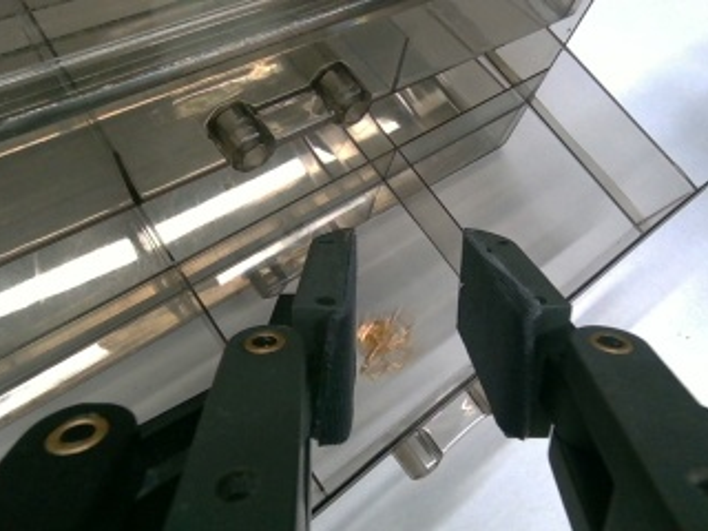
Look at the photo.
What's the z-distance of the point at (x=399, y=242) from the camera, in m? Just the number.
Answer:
0.191
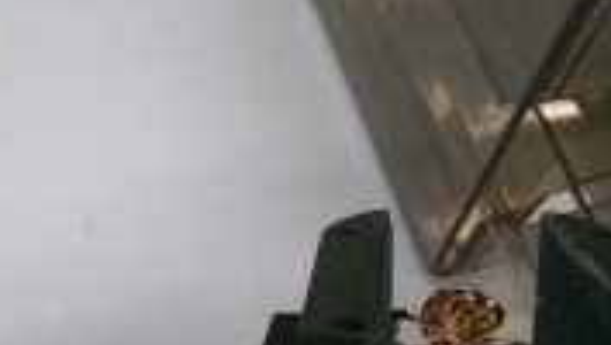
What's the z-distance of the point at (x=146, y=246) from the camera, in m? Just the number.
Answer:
0.196
